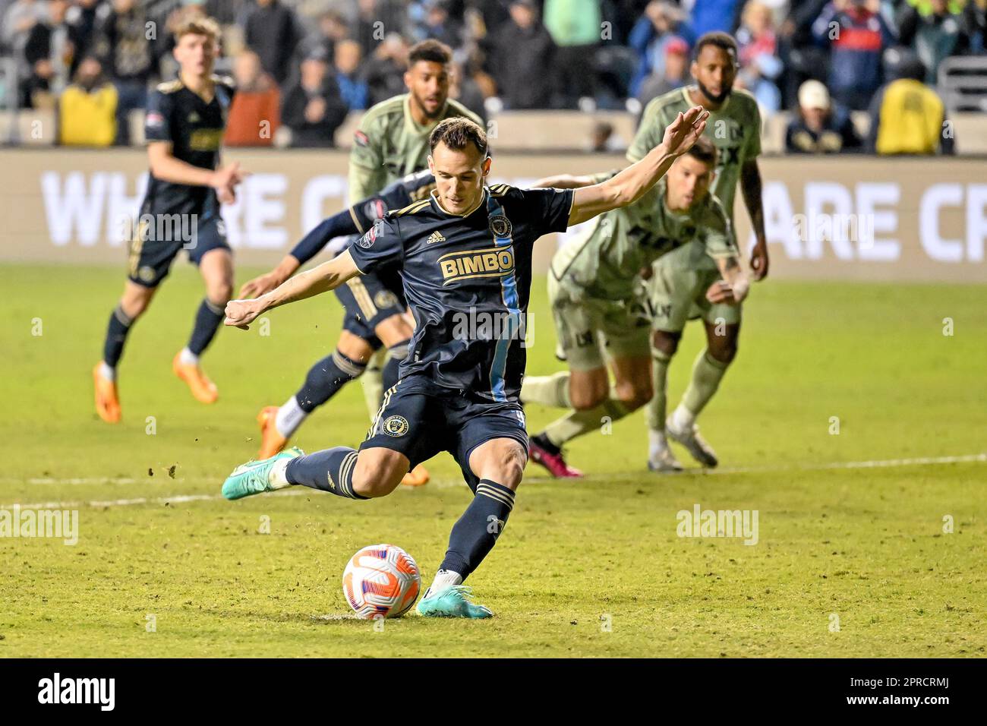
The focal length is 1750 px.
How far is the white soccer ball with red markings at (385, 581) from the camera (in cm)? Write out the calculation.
Opposite edges: (341, 581), (420, 581)
Real size ~ 29.8 cm
Size in pixels = 420 - 341 = 79 px
Distance from the camera = focal length * real size / size in pixels = 1750 * 29.8 / 79 = 660.1 cm
